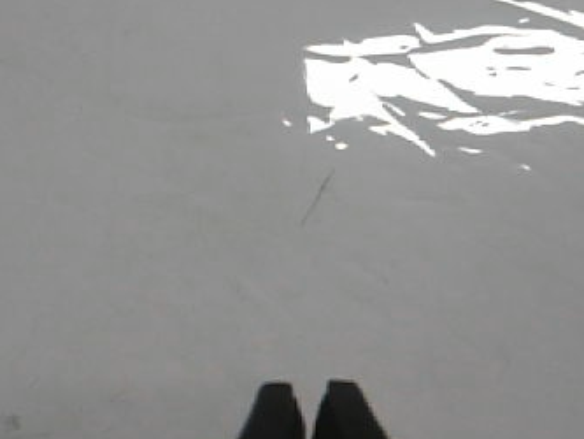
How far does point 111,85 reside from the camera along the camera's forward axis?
22.3cm

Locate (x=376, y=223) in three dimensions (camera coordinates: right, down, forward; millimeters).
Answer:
(21, 1, 211)

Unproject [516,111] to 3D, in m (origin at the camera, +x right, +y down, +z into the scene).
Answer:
(0.058, -0.028, 0.221)

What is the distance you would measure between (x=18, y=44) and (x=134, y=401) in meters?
0.10

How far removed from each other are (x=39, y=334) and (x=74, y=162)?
43mm

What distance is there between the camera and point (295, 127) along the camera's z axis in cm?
21.9

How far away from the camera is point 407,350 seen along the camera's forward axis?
0.656 ft

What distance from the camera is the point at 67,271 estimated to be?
0.21 metres

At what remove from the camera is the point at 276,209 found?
0.21 metres

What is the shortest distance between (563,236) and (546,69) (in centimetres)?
4.6

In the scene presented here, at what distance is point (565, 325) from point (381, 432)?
114 mm

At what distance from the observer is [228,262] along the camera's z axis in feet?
0.68

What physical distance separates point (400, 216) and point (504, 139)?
34 mm

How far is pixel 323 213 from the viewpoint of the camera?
0.695 feet

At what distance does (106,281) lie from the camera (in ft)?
0.68

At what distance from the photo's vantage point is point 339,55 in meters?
0.23

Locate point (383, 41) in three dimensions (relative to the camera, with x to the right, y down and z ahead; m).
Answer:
(0.024, -0.047, 0.228)
